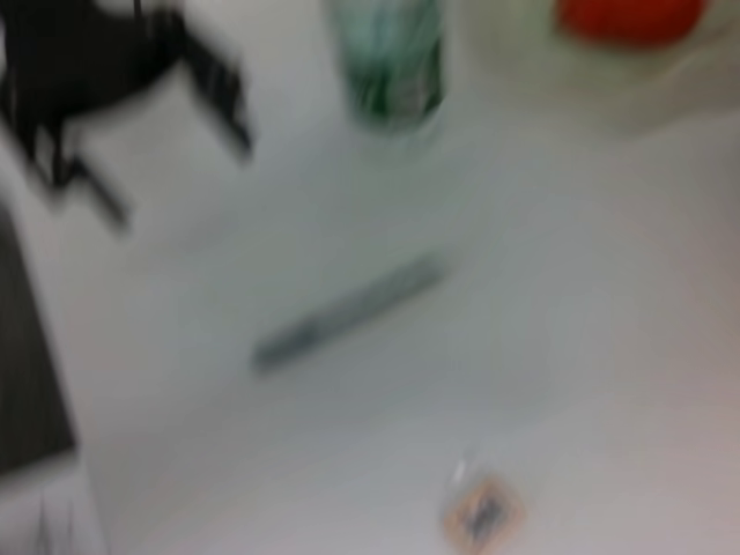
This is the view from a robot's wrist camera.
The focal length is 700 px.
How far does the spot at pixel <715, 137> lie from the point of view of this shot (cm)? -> 41.0 cm
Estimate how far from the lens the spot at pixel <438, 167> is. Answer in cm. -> 41.4 cm
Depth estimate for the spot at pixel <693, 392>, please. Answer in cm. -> 34.2 cm
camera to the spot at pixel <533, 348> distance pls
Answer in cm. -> 35.7 cm
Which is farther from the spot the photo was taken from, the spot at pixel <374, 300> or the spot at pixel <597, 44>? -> the spot at pixel <597, 44>
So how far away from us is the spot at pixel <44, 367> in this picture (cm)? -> 37.5 cm
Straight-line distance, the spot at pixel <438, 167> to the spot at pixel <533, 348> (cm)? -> 12.5 cm
